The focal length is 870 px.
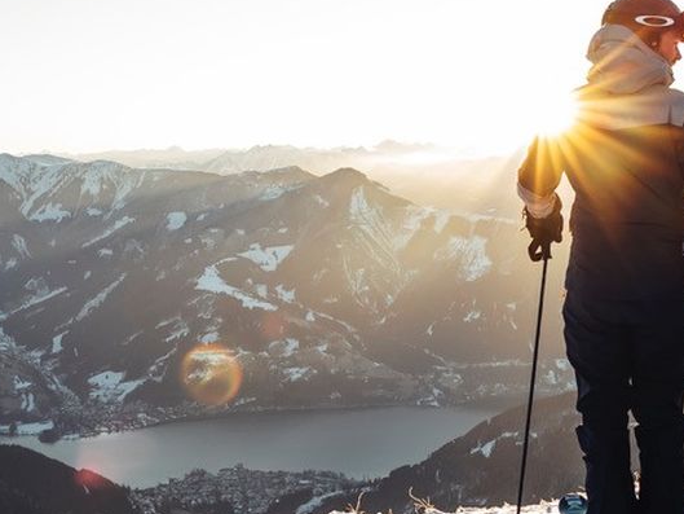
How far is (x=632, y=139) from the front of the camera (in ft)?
17.6

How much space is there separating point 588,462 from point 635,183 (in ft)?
5.95

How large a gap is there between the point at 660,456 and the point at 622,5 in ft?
9.79

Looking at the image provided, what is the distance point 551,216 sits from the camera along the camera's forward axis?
19.6ft

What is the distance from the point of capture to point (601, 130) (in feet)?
18.0

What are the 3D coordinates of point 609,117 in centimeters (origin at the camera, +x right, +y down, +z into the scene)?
(174, -91, 543)

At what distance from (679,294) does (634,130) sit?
3.58 ft

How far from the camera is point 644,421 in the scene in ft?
17.8

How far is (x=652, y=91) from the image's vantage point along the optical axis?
5.33m

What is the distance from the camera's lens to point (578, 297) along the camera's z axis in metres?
5.53

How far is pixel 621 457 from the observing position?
548 centimetres

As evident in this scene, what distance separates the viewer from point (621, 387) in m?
5.48

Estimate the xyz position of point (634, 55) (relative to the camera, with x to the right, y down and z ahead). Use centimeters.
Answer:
(190, -131, 540)

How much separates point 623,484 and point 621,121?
2.34 meters

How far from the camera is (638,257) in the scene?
17.4 ft

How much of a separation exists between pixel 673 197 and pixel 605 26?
1249mm

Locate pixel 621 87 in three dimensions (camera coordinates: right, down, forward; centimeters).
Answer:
(181, -110, 540)
